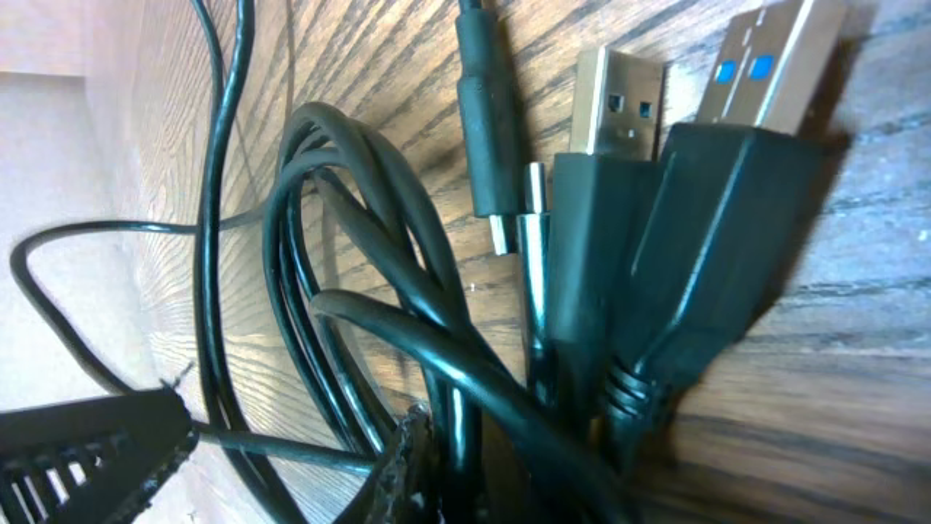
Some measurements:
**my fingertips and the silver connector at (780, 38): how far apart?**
0.081 meters

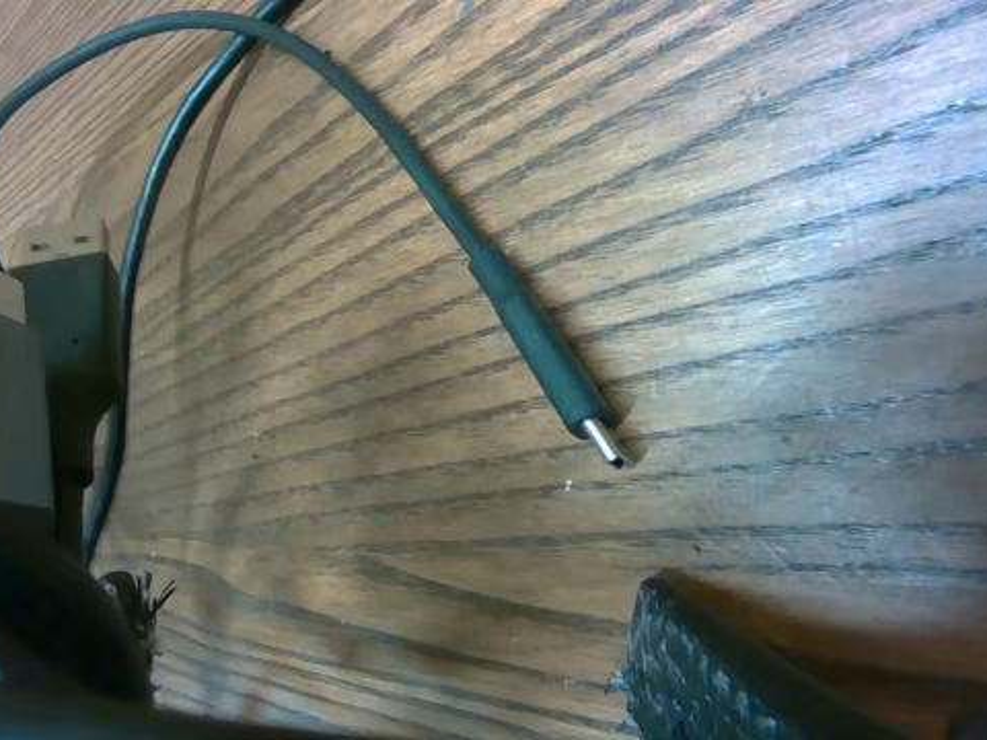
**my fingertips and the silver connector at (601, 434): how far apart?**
0.040 meters

